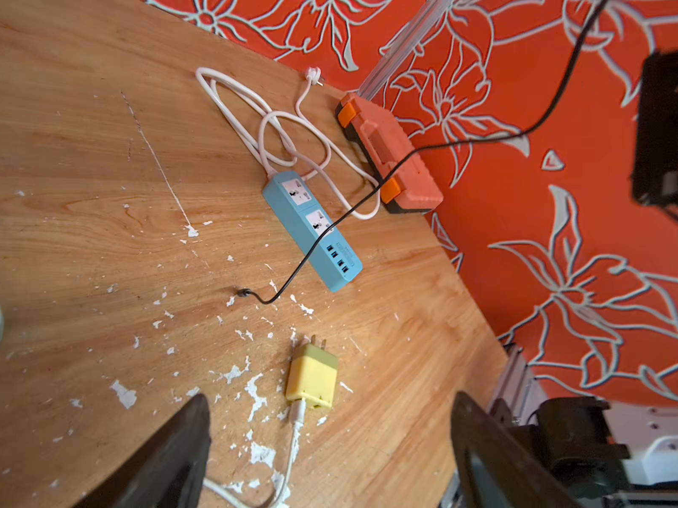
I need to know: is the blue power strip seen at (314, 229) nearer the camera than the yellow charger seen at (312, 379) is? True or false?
false
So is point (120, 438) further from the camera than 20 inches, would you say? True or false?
false
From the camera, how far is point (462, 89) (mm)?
Estimated at 682 millimeters.
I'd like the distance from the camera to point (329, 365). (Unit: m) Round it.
0.28 meters from the camera.
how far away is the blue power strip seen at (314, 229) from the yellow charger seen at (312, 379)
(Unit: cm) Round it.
About 16 centimeters apart.
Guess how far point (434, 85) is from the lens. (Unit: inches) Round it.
Roughly 28 inches from the viewpoint.
